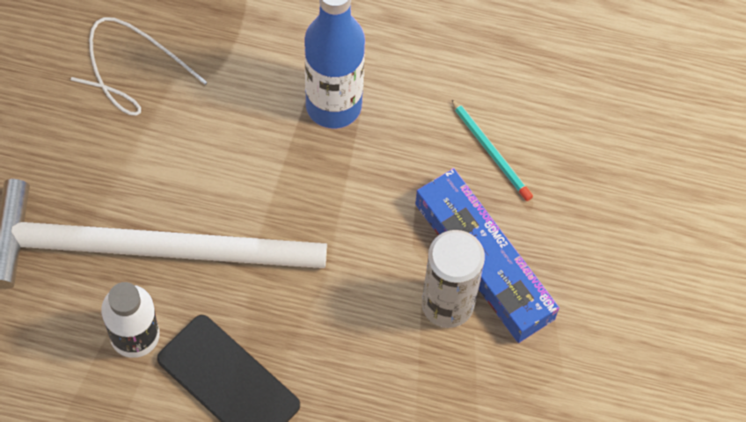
does the camera sit more than 4 m from the box @ column 501, row 261 No
does the spot at column 505, row 285 exceed 1 m in distance from the camera Yes
Can you tell how far the can @ column 452, row 279 is from the camera, in meters? Digits only. 1.68
Camera distance of the phone @ column 225, row 375, in meters? Digits only. 1.77
distance camera the spot at column 282, row 166
Use meters. Digits only. 1.87
Can you estimate how far the can @ column 452, row 279 is from the spot at column 221, row 284, in meters? Digits only. 0.26
Is the gap between the camera and the spot at column 221, row 284 smaller than 3 m? Yes
